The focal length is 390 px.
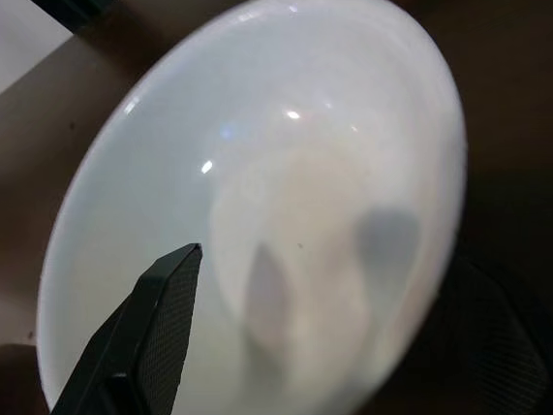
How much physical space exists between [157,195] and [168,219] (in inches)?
0.47

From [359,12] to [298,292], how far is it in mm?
91

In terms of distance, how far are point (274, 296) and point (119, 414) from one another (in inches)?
3.14

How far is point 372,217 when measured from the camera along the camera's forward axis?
128mm

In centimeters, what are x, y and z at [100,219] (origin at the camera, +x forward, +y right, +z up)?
(16.6, -7.5, -0.5)

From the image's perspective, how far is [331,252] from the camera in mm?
136

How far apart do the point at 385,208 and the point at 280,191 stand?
0.049 metres

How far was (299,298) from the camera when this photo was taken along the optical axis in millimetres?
136

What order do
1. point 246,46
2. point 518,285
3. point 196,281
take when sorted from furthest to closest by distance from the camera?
point 246,46, point 196,281, point 518,285

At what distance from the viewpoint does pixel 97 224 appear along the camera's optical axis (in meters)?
0.165

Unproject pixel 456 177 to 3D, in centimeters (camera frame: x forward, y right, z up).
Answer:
(8.2, 3.8, 0.6)

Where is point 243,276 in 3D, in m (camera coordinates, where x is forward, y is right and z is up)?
(0.154, -0.013, -0.027)

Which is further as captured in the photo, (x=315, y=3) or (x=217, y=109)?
(x=217, y=109)

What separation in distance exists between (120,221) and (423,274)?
13.1 centimetres

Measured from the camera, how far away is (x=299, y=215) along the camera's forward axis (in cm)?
14.9

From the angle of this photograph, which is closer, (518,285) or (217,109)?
(518,285)

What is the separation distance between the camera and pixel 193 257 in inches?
4.15

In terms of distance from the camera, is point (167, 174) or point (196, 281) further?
point (167, 174)

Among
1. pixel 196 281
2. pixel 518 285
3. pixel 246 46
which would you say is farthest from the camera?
pixel 246 46

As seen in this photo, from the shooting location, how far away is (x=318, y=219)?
14.4 centimetres

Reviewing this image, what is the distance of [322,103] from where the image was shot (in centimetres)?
14.6

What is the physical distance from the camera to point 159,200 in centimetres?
17.5

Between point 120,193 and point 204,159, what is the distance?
1.55 inches
